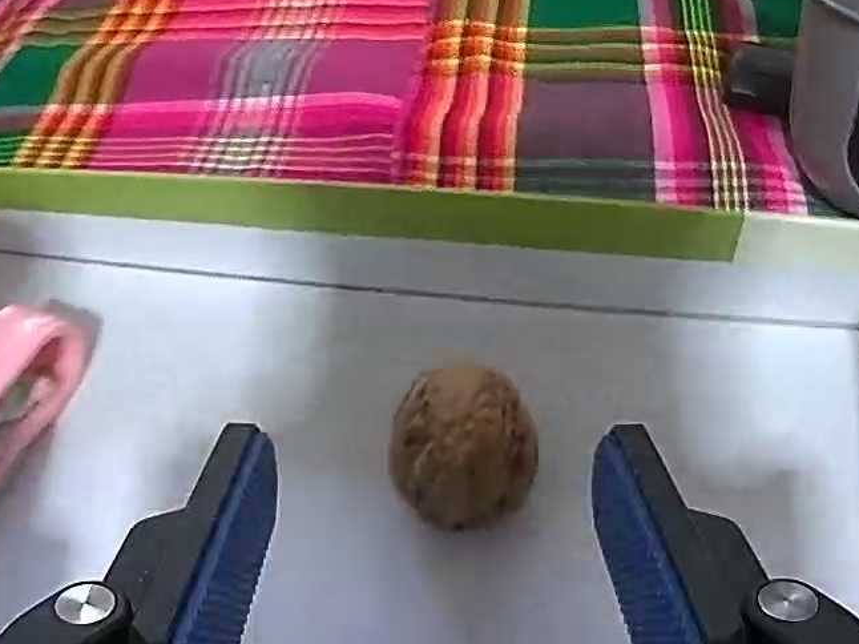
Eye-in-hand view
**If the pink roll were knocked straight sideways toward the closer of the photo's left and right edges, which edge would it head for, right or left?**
left

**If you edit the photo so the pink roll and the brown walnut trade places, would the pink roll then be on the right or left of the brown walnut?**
right

